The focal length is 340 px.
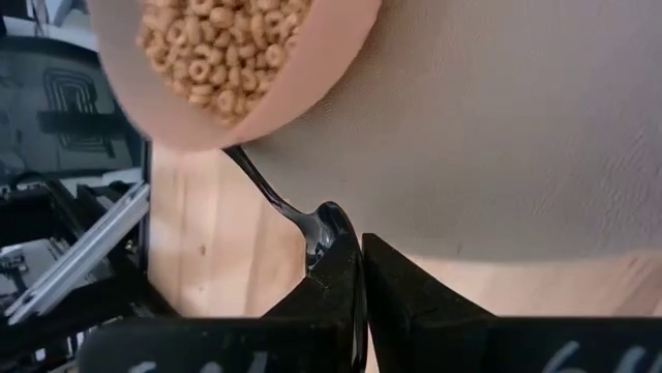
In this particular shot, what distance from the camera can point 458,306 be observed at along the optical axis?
0.061 m

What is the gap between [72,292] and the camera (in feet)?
1.037

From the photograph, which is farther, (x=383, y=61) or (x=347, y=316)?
(x=383, y=61)

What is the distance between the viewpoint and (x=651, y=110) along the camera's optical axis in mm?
104

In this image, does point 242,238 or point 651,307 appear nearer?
point 651,307

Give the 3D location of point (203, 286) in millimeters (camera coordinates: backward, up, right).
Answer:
(-271, -79, -102)

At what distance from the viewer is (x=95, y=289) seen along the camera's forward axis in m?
0.328

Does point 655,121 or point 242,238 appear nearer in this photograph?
point 655,121

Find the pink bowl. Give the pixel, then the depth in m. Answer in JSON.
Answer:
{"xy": [229, 62], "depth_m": 0.169}

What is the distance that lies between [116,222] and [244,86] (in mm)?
245

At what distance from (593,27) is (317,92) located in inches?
4.09

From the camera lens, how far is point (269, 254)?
0.721 ft

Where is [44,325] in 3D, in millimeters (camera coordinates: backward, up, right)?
(-295, -121, -253)

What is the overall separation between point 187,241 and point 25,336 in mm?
166

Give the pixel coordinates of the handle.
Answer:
(260,176)

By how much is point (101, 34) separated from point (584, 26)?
0.239 m

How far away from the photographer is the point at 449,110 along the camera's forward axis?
0.140 metres

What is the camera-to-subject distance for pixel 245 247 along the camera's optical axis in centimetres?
23.3

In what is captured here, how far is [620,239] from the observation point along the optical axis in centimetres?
11.3
